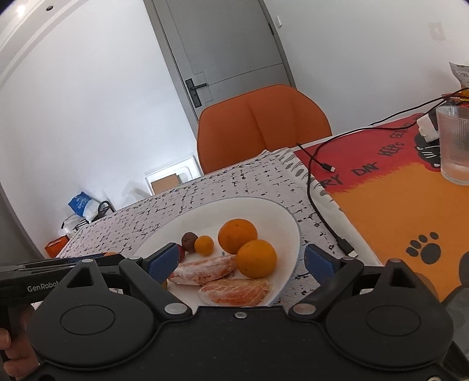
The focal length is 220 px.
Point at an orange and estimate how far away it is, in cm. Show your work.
Pixel: (236, 232)
Opposite edges: (220, 245), (251, 223)
Size in the image = √((251 - 220)² + (245 - 223)²) = 38 px
Actual size ≈ 4.2 cm
Distance from the camera = focal length × actual size / size in the image = 220 × 4.2 / 38 = 24.3 cm
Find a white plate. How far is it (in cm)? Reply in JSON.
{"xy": [274, 222], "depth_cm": 23.2}
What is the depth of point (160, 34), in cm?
125.9
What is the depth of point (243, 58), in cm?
142.8
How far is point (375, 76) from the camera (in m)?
0.646
